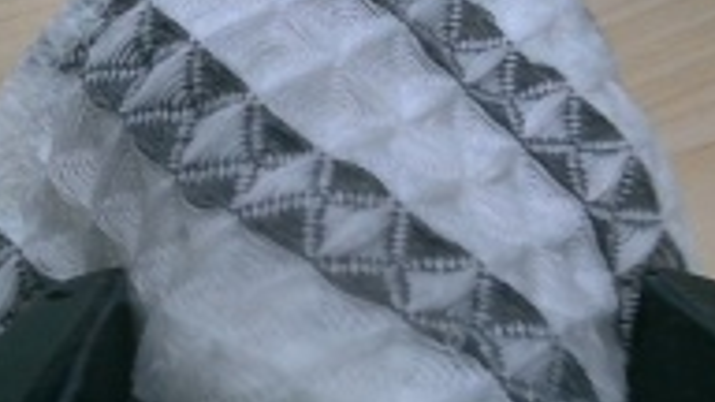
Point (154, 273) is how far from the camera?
8.5 cm.
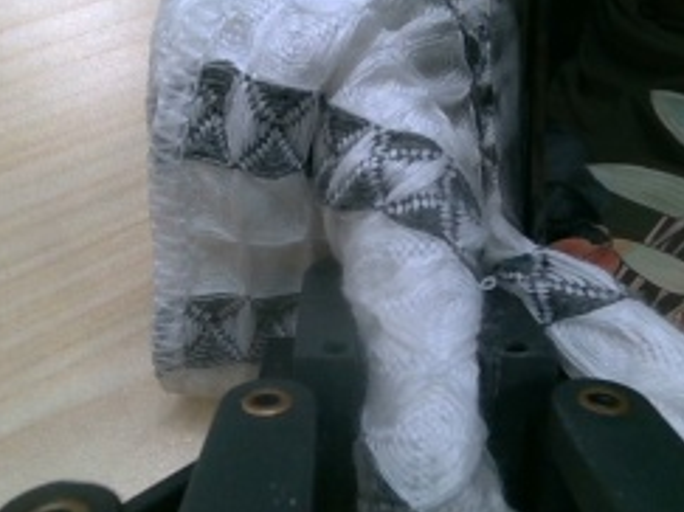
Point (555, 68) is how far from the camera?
9.1 cm.
